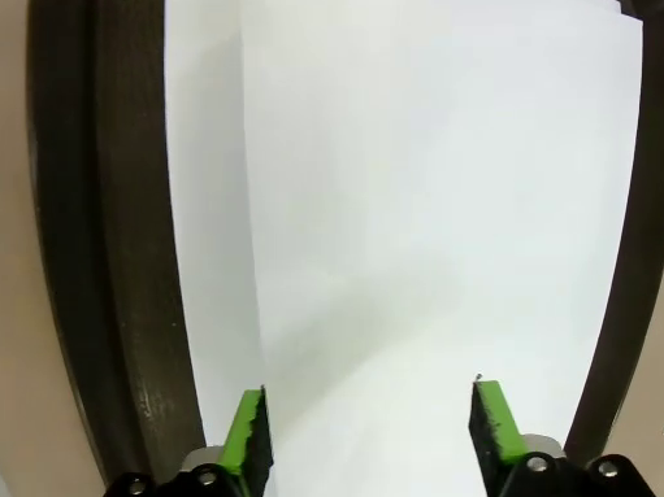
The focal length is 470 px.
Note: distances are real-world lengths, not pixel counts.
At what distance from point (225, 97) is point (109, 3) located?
0.06 meters

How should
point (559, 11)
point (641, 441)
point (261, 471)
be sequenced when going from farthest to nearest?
1. point (641, 441)
2. point (559, 11)
3. point (261, 471)

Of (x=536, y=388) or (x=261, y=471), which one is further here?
(x=536, y=388)

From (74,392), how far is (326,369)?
0.377ft

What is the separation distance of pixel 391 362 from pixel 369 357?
0.039ft

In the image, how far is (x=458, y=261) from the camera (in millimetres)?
206

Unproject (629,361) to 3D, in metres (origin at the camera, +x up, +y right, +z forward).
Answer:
(-0.065, 0.173, 0.230)

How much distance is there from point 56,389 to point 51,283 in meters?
0.07

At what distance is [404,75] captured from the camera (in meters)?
0.17

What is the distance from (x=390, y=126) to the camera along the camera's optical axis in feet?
0.59

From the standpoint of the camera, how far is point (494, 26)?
0.572 ft

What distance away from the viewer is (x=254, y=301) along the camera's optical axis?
19.2 cm

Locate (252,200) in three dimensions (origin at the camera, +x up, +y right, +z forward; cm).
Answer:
(1.9, -3.1, 17.9)

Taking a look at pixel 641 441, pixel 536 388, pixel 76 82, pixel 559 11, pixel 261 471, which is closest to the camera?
pixel 261 471

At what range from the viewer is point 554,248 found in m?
0.21

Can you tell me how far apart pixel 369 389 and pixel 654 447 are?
29.5 centimetres

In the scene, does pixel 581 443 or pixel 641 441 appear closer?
pixel 581 443

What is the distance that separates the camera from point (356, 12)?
0.16 m

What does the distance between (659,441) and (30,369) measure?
1.506 ft

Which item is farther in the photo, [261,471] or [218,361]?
[218,361]

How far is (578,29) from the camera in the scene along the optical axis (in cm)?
18.1

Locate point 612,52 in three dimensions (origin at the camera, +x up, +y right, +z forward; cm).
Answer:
(9.7, 13.6, 18.7)

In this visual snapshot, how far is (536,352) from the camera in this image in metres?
0.23
